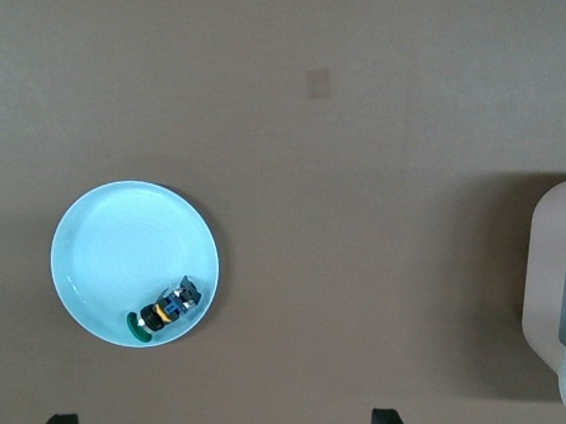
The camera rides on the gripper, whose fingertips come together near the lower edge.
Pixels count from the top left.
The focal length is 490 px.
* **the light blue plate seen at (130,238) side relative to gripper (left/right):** left
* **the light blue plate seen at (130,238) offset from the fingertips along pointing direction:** 15.1 in
